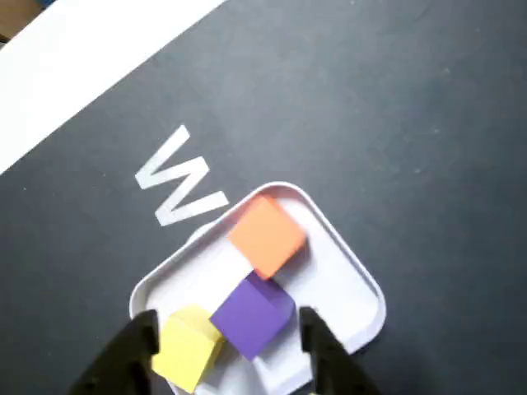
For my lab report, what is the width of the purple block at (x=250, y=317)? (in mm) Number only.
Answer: 34
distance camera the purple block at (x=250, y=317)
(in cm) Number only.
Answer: 11.8
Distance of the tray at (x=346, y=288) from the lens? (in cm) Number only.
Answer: 13.9
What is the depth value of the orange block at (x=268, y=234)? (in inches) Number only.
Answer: 4.8
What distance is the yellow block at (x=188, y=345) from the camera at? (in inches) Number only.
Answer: 4.8
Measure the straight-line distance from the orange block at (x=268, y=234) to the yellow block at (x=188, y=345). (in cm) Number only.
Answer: 5.8
